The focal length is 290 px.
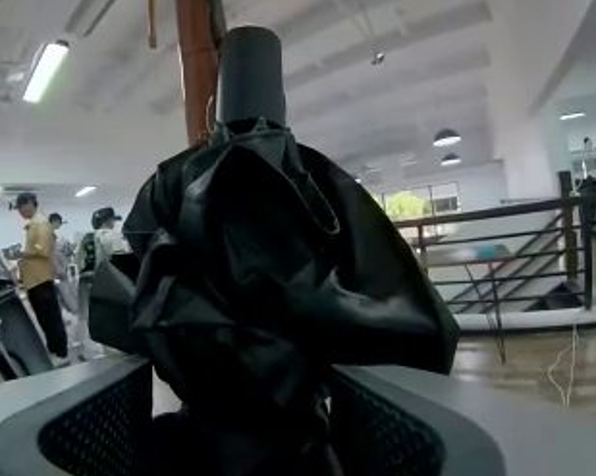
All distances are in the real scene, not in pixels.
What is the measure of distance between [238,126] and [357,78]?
4755mm

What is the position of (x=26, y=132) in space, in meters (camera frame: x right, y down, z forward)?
(-3.790, -1.461, 2.858)

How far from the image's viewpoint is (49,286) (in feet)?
7.10

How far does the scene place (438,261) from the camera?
2.15m

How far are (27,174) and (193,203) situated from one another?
187.63 inches

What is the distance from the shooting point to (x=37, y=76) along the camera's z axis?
1.78m

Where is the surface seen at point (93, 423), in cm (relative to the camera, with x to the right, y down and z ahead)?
(-5.5, 5.5, 6.4)

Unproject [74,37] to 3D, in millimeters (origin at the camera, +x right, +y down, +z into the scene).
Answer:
(-1690, -1561, 1537)

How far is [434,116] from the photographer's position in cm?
447.6

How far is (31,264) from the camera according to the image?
205.0cm

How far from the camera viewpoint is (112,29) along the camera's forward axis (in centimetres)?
215.7

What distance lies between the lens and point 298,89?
430.5cm

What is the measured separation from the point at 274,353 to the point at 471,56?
4.99 m

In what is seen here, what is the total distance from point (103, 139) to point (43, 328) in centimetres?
290.8

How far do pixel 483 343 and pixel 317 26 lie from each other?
367.4 cm

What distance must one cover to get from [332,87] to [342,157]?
1.47m

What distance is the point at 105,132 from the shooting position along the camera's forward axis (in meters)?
3.66

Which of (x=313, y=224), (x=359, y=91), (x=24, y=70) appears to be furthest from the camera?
(x=359, y=91)

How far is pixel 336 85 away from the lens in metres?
4.29

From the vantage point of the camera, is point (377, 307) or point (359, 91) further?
point (359, 91)

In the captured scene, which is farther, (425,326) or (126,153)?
(126,153)

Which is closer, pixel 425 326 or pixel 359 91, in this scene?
pixel 425 326

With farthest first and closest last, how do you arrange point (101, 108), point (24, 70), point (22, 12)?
1. point (101, 108)
2. point (24, 70)
3. point (22, 12)
